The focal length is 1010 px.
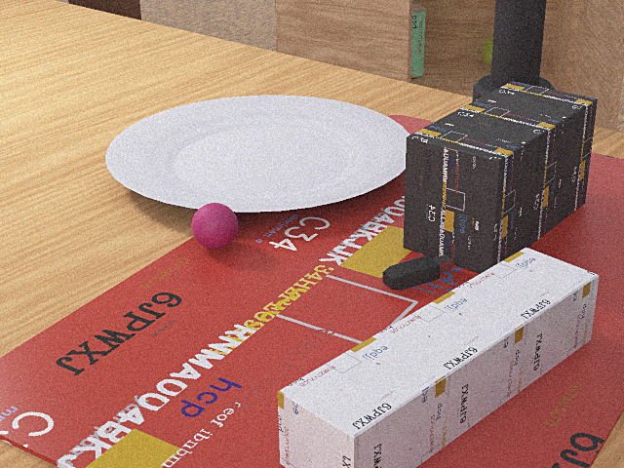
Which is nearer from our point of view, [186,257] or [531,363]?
[531,363]

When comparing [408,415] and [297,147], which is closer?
[408,415]

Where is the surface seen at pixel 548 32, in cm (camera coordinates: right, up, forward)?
(46.8, 39.9, 199.3)

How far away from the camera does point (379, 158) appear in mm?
758

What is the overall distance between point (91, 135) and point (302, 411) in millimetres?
480

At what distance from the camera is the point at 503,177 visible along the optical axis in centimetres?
59.1

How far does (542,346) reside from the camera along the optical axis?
20.17 inches

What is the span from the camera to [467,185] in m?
0.602

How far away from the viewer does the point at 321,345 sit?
1.812 feet

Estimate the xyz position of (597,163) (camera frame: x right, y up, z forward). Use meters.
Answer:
(0.219, 0.054, 0.772)

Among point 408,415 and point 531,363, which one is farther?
point 531,363

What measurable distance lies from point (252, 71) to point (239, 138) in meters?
0.199

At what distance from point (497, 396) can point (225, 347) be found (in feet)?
0.496

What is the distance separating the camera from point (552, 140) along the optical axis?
0.633 m

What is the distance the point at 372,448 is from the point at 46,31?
0.847 metres

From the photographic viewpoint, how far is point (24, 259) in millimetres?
653

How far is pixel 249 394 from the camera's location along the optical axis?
1.684 feet

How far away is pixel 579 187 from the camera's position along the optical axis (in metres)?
0.691

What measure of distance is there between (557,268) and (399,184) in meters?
0.221

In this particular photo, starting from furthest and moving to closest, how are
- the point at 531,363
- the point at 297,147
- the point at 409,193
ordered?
1. the point at 297,147
2. the point at 409,193
3. the point at 531,363

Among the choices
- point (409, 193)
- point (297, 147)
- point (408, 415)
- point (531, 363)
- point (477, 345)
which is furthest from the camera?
point (297, 147)

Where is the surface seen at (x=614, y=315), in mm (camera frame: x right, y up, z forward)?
(173, -47, 576)

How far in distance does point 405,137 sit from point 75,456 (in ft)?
1.326
